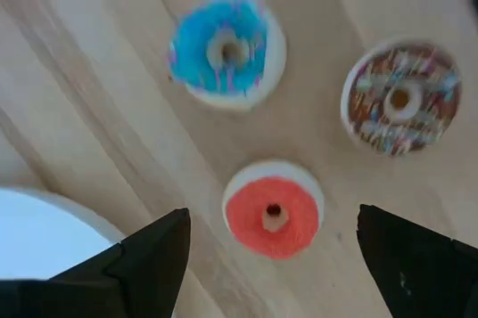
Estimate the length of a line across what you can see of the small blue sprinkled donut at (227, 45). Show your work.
True size ≈ 4.7 cm
Edges: (179, 26), (280, 77)
Apparent size = √((280 − 179)² + (77 − 26)²) = 113 px
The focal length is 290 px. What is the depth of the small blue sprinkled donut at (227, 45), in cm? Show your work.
Depth = focal length × true size ÷ apparent size = 290 × 4.7 ÷ 113 = 12.1 cm
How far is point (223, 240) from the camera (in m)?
0.165
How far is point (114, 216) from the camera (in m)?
0.169
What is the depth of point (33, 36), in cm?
14.6
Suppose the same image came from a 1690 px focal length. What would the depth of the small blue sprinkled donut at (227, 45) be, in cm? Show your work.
Depth = focal length × true size ÷ apparent size = 1690 × 4.7 ÷ 113 = 70.3 cm
